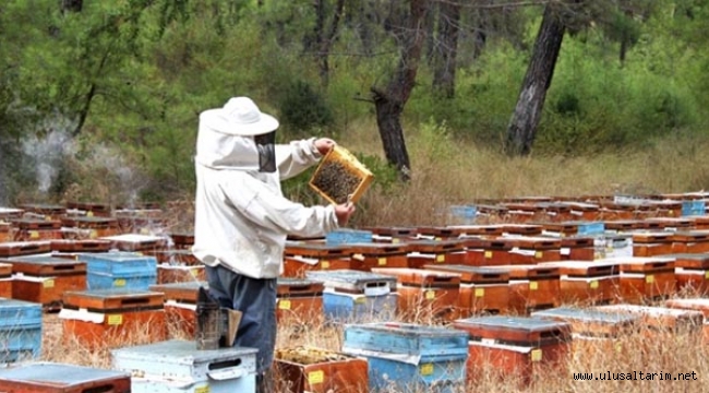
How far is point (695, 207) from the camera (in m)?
18.188
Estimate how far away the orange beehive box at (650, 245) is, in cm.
1248.4
